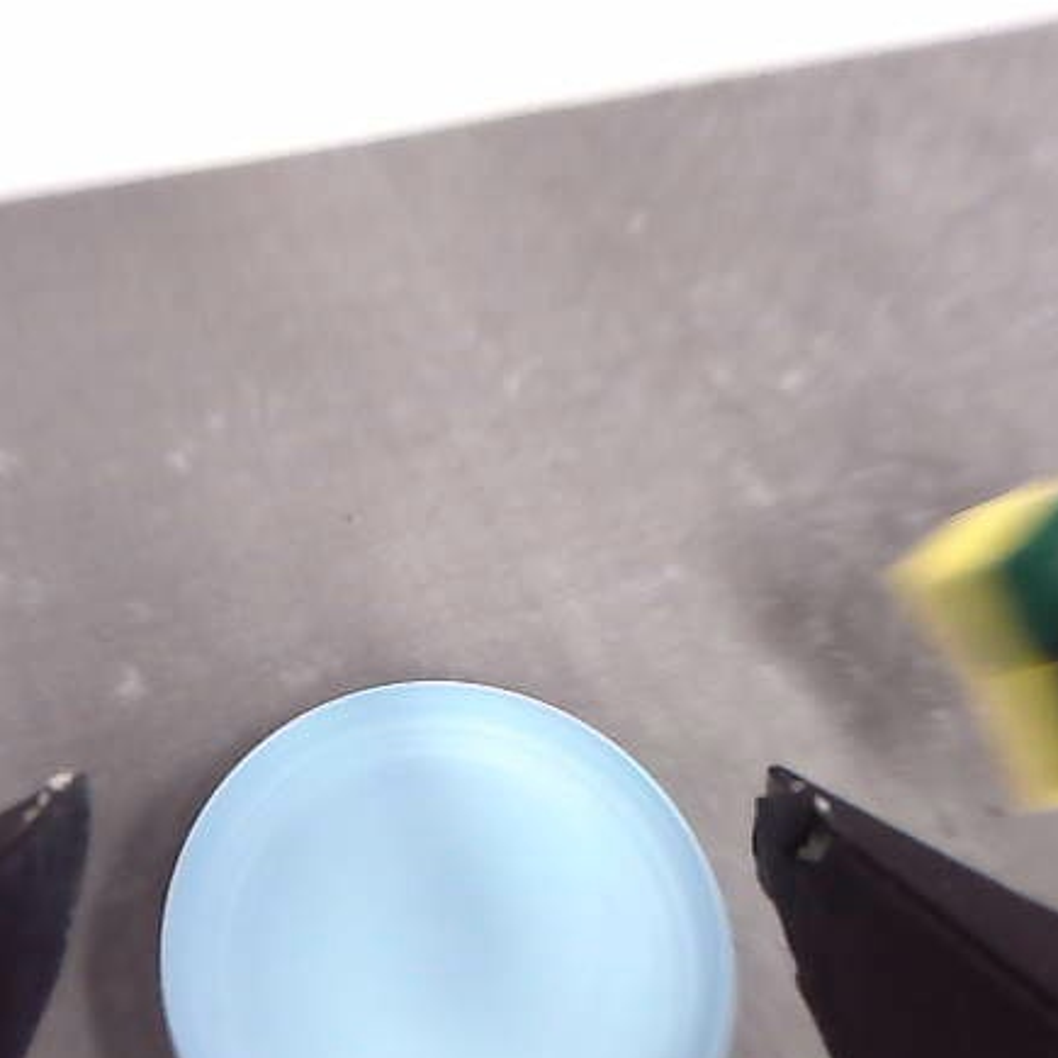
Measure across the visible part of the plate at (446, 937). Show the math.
Physical size: about 20.6 cm
Opposite edges: (164, 924), (726, 924)
Size in pixels = 726 - 164 = 562 px
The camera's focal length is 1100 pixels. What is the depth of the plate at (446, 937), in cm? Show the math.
Depth = focal length * physical size / size in pixels = 1100 * 20.6 / 562 = 40.3 cm
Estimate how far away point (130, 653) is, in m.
0.478
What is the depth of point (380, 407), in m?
0.579
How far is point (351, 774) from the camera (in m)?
0.444
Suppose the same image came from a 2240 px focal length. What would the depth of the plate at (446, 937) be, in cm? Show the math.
Depth = focal length * physical size / size in pixels = 2240 * 20.6 / 562 = 82.1 cm
